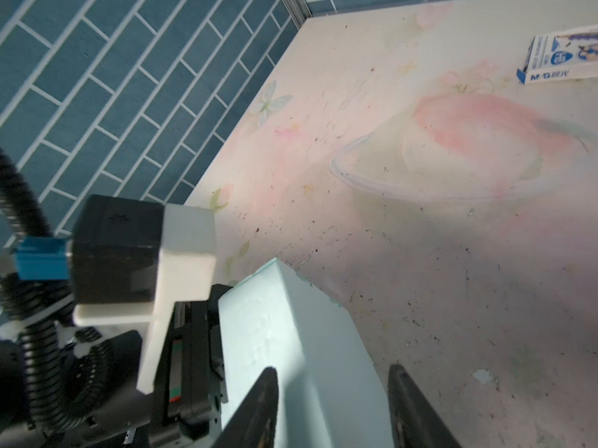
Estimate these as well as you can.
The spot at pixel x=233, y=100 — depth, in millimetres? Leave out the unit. 629
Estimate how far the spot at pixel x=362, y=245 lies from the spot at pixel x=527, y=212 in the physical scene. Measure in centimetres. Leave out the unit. 15.9
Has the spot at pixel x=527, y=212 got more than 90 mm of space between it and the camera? Yes
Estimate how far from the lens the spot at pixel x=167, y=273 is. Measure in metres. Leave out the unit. 0.104
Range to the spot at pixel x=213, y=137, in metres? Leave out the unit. 0.631
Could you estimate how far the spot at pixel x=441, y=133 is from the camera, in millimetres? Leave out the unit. 287
